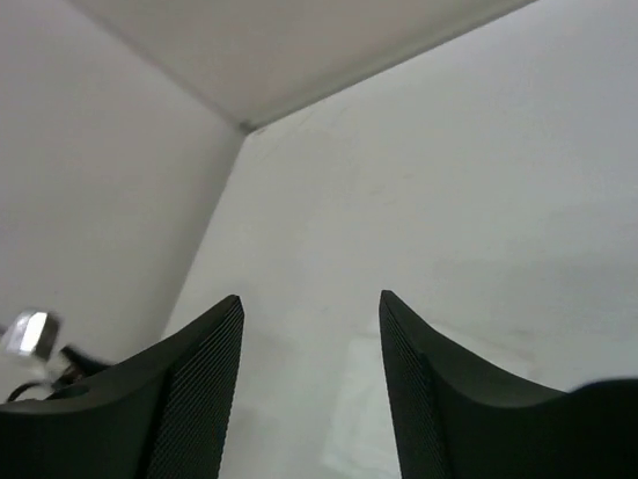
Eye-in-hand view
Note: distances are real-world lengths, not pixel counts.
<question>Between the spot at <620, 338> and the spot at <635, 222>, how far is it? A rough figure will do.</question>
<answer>8 cm or so.</answer>
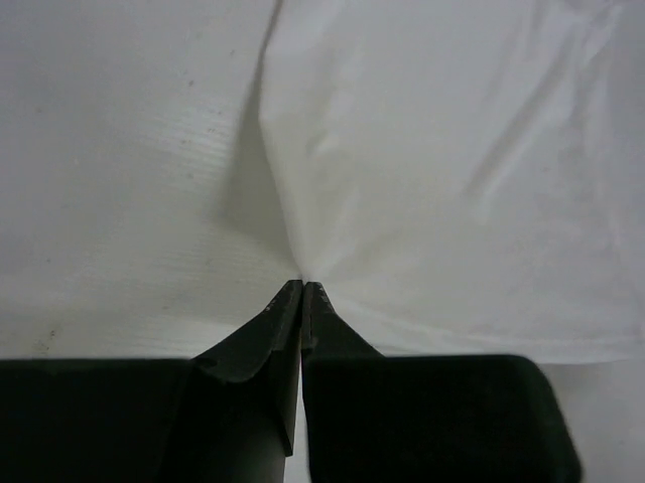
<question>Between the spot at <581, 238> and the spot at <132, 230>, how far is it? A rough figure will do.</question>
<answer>37 cm or so.</answer>
